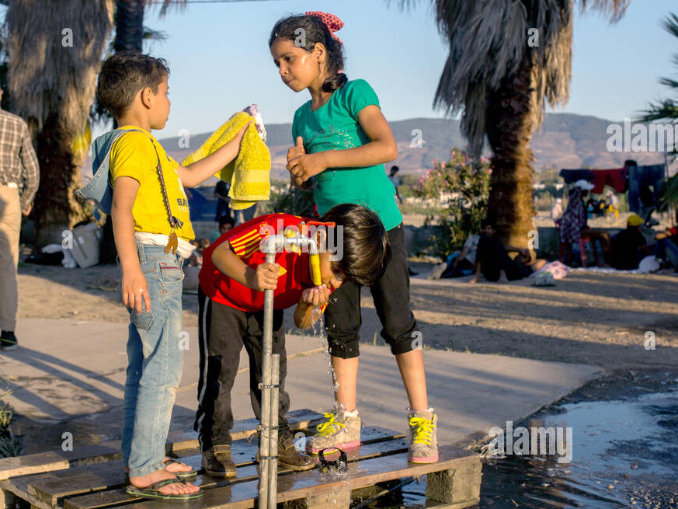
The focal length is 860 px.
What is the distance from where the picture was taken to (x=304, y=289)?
10.1 feet

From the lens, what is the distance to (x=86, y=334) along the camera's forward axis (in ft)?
22.6

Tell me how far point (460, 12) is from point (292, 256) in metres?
12.5

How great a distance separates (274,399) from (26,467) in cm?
106

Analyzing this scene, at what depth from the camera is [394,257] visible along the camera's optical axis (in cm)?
353

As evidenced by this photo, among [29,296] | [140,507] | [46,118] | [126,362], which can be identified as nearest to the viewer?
[140,507]

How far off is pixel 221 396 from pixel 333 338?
1.94 feet

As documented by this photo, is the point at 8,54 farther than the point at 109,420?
Yes

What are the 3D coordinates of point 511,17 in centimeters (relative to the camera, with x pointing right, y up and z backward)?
(279, 384, -1423)

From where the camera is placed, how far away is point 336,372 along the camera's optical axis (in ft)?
11.8

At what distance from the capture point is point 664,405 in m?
5.22

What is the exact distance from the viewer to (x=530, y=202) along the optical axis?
15132mm

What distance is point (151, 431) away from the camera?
2898 mm

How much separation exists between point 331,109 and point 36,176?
3558 millimetres

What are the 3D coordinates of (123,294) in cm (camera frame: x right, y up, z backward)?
(-71, -13, -282)

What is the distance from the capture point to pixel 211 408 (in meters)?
3.15

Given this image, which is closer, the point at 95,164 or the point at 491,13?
the point at 95,164

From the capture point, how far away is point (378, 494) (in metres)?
3.55

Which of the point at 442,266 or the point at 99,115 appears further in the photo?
the point at 99,115

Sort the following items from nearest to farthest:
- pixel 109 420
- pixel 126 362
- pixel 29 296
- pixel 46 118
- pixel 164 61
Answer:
1. pixel 164 61
2. pixel 109 420
3. pixel 126 362
4. pixel 29 296
5. pixel 46 118

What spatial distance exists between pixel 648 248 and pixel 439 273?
14.4 feet

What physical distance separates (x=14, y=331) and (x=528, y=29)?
10.6m

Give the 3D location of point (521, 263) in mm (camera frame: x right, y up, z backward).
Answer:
(2948, -154, -14112)
